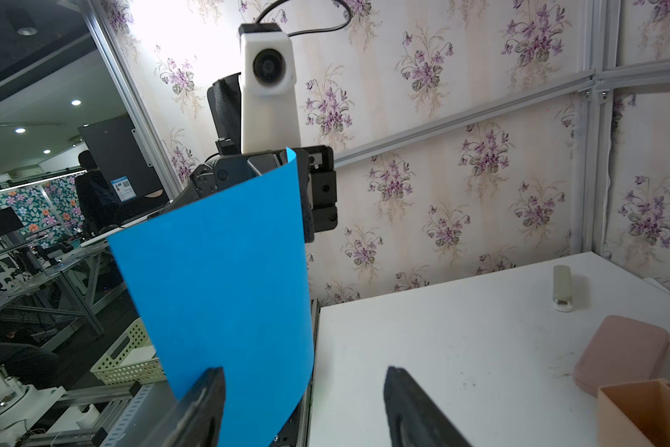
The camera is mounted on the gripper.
In the wrist camera image, the vertical offset of the paper at (211, 265) from the gripper's pointing line is 3.9 centimeters up.
The gripper's remaining advance to be level with the paper at (211, 265) is 1.1 centimeters.
The TCP must translate sideways to align with the paper at (211, 265), by 3.0 centimeters left.
